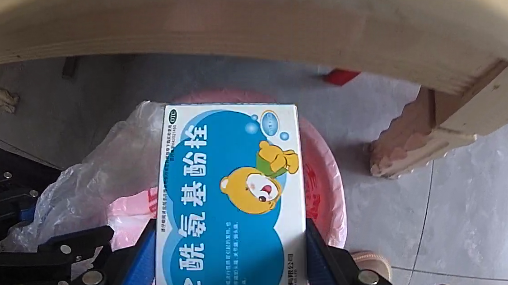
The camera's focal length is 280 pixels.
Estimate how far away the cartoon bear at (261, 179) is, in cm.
12.1
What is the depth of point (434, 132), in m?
0.236
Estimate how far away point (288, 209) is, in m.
0.110
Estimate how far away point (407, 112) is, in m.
0.310
